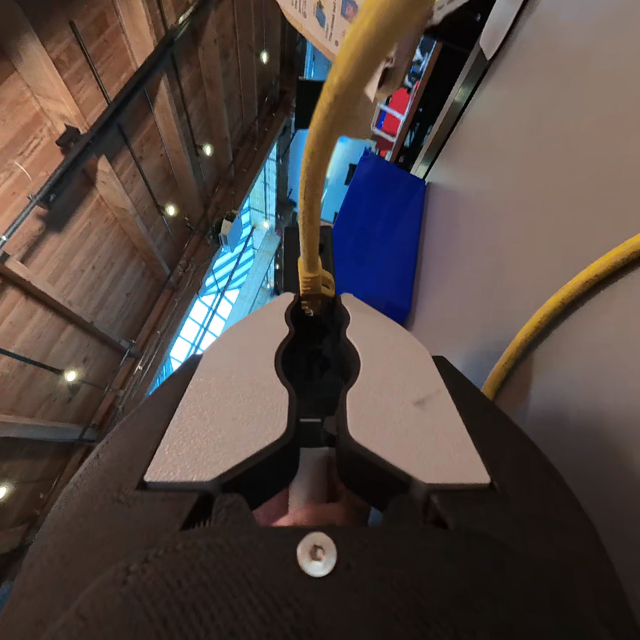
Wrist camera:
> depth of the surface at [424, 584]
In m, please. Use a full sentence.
Relative to the camera, the surface at [424, 584] sits at a depth of 0.047 m.
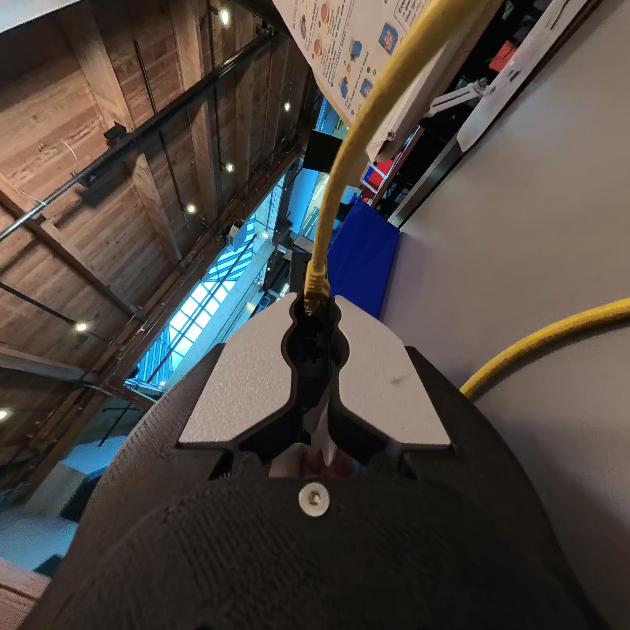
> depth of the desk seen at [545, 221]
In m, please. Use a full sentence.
Relative to the camera, the desk seen at [545, 221] sits at a depth of 0.157 m.
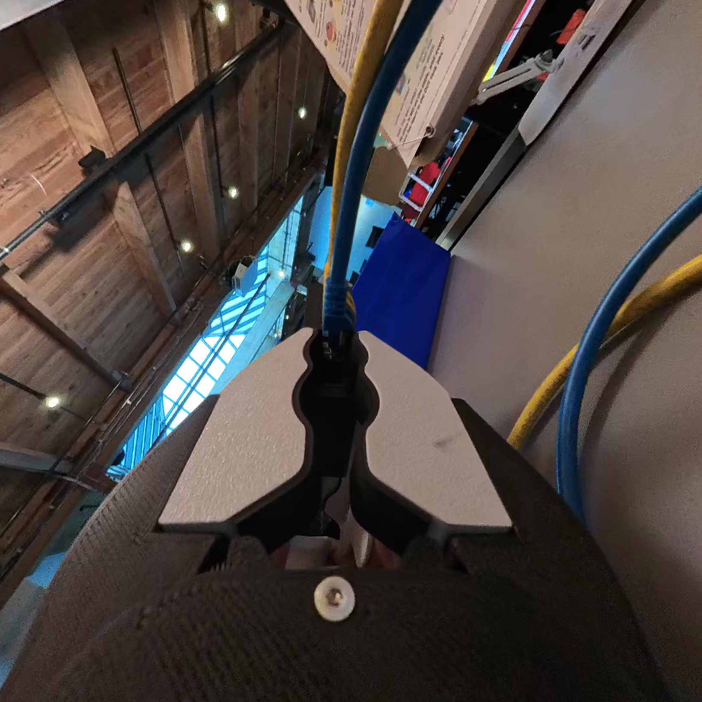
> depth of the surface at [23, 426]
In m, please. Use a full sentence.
Relative to the camera, the surface at [23, 426] sits at a depth of 3.610 m.
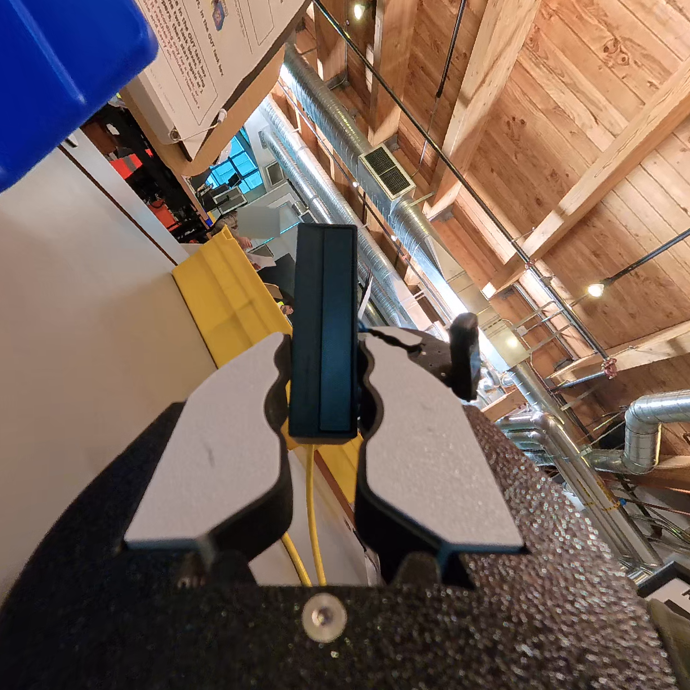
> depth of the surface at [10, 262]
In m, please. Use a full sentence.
Relative to the camera, the surface at [10, 262] sits at a depth of 0.165 m.
